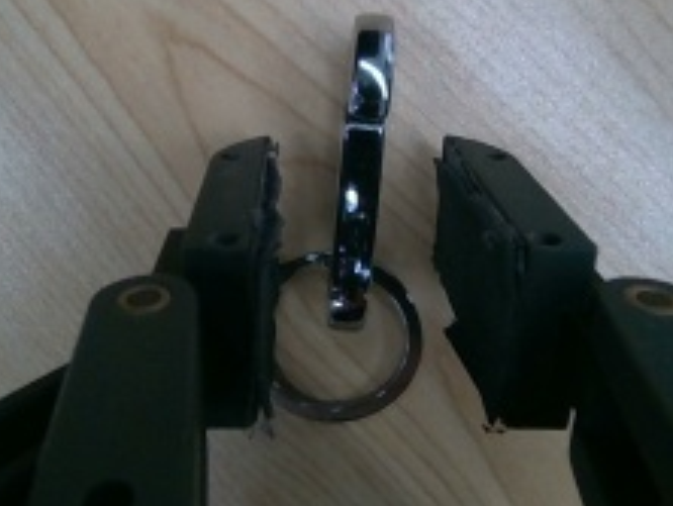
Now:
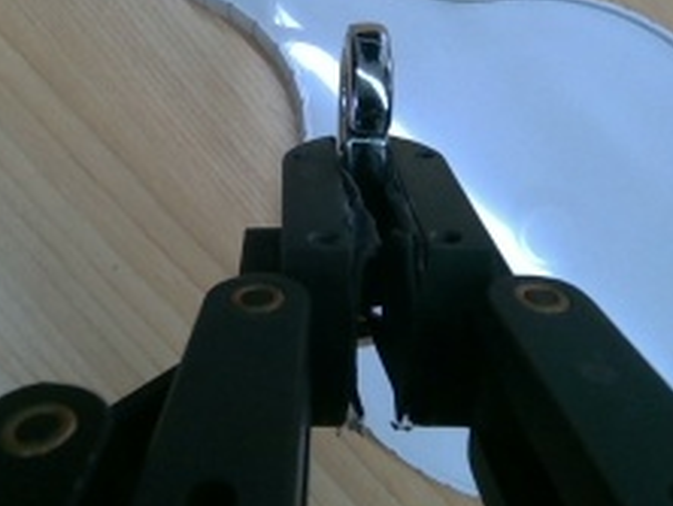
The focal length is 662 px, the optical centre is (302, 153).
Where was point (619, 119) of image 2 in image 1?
out of view
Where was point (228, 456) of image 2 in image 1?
on the gripper
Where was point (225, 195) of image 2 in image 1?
out of view
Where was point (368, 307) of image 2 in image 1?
on the gripper
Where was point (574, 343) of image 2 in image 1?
on the gripper
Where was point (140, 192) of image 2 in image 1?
out of view
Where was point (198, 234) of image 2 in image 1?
out of view
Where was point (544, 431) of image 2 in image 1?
on the gripper
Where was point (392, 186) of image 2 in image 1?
on the gripper
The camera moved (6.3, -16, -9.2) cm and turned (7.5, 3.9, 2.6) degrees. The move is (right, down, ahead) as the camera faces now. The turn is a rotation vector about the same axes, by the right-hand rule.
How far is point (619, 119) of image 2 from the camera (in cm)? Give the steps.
Same point in image 1: out of view, so can't triangulate
Depth ≈ 22.6 cm
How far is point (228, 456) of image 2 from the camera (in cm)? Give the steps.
Same point in image 1: it moves with the camera, so can't triangulate
Depth ≈ 5.1 cm
